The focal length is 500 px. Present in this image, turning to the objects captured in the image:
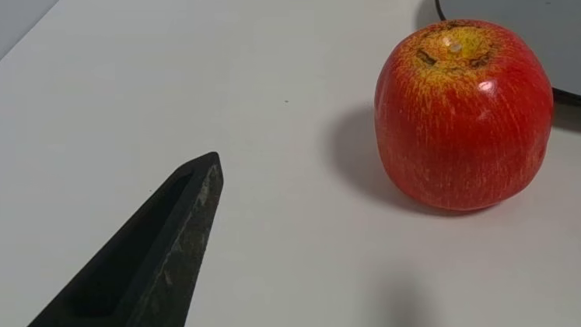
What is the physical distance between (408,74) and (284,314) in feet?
0.346

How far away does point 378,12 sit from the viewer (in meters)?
0.360

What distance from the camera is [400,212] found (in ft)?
0.737

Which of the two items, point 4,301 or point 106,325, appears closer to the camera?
point 106,325

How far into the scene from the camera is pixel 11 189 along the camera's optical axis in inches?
10.41

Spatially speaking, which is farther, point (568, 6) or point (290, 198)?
point (568, 6)

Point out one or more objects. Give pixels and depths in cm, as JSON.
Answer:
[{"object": "apple", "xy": [464, 115], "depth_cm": 18.0}]

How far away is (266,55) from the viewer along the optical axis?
1.079 feet

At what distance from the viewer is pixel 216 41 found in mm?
347

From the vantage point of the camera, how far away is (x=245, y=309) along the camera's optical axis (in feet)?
0.658

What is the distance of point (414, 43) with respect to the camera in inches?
7.92

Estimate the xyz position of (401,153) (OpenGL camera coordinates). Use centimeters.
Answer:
(4.6, 0.4, -20.2)

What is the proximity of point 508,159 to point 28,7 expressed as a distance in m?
0.346

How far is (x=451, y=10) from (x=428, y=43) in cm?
14.3

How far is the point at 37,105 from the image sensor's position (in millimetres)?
313

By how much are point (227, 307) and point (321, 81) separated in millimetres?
153

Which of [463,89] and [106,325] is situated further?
[463,89]

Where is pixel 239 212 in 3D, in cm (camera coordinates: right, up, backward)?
(-2.3, -2.3, -23.7)
